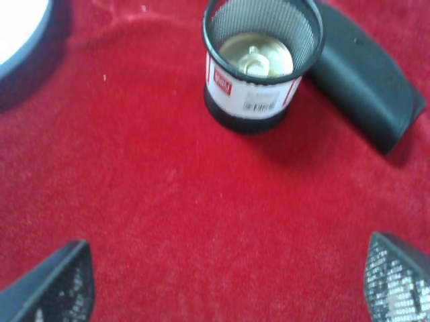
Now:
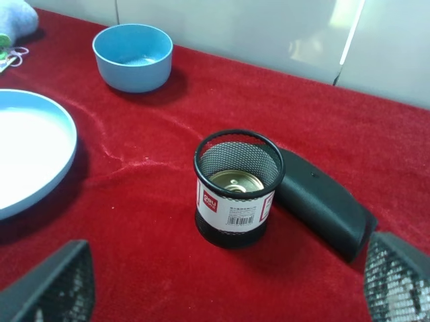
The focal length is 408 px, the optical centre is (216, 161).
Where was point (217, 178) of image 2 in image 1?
[232, 44]
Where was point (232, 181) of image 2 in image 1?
[251, 48]
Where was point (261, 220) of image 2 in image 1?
[284, 104]
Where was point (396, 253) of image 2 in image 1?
on the gripper
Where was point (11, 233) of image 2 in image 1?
out of view
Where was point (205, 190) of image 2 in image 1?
[216, 69]
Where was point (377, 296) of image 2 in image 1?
on the gripper
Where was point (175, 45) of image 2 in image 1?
out of view
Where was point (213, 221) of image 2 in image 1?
[225, 105]
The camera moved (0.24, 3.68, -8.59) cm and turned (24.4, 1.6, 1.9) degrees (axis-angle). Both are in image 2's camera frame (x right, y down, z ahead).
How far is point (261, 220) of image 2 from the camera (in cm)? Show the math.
Same point in image 1: (284, 104)
Lens distortion: small
Without the rotation = (284, 104) rotated by (-24.4, -1.6, -1.9) degrees = (275, 279)
Disparity in y = 279 - 220 = 59 px
Pixels from centre = 279 - 161 = 118 px
Depth = (focal length · move down - pixels from centre · move ahead) / disparity = (408 · 3.68 - 118 · (-8.59)) / 59 = (1501.44 - (-1013.62)) / 59 = 2515.06 / 59 = 42.6 cm
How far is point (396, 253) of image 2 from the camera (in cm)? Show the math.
Same point in image 1: it moves with the camera, so can't triangulate
Depth ≈ 10.9 cm
